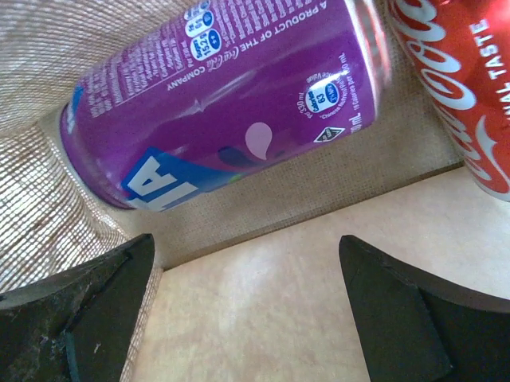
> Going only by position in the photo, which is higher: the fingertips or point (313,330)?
the fingertips
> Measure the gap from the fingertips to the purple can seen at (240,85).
roughly 7.7 cm
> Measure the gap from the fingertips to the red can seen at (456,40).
roughly 10.8 cm
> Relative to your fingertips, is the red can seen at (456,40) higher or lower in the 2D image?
higher
